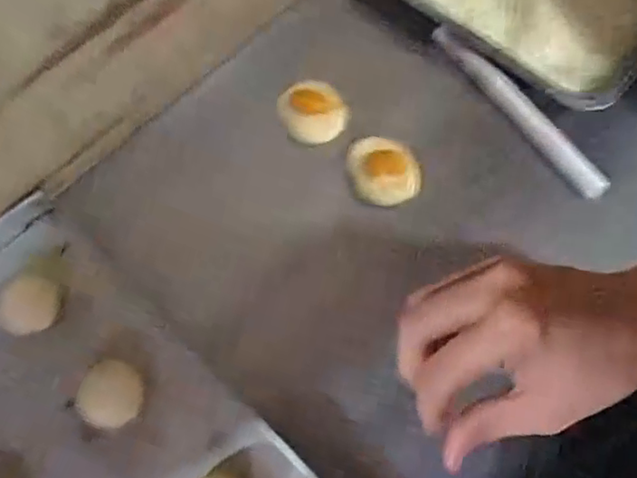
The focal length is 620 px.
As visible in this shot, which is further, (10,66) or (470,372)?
(10,66)

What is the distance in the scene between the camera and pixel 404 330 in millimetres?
303

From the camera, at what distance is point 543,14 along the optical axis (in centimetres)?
66.5

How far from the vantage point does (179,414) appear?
0.548 meters

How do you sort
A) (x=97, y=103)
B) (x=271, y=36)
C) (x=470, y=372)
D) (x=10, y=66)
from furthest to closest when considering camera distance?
(x=271, y=36) > (x=97, y=103) > (x=10, y=66) > (x=470, y=372)

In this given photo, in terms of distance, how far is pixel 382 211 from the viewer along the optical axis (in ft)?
2.091

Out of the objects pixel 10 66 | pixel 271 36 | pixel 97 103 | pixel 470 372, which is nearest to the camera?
pixel 470 372

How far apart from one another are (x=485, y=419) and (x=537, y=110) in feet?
1.434

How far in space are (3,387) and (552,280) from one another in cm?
48.3

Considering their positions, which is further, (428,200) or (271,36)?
(271,36)

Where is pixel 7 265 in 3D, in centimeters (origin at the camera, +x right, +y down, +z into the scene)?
(-30.4, 2.6, 60.1)

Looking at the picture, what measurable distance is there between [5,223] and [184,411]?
0.262m

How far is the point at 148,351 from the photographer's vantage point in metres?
0.582

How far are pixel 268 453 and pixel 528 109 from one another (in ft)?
1.430

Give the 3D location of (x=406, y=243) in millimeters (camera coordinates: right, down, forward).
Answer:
(91, 5, 632)

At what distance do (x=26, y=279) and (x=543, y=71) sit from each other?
0.576 meters

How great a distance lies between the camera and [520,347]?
0.264 meters

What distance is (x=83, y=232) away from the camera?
64.1 cm

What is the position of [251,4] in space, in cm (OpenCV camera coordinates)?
(-7.6, -26.8, 70.3)

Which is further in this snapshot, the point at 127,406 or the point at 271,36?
the point at 271,36

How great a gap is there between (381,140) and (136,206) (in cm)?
27.1

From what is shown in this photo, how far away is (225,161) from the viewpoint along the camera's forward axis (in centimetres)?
67.1

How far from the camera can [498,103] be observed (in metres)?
0.669
